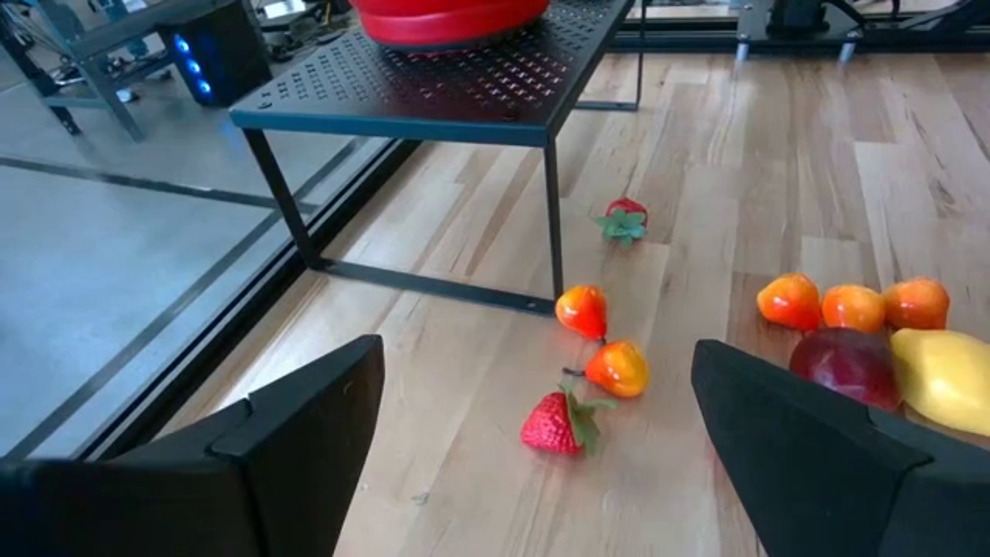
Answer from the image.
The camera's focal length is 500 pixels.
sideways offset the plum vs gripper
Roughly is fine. right: 155 mm
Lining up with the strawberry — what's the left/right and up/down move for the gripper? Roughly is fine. right: 17 mm and down: 99 mm
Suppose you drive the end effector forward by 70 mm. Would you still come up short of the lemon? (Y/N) Y
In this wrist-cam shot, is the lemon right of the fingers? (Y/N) Y
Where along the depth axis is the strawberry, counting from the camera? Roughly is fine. 254 mm
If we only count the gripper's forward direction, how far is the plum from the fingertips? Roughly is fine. 114 mm
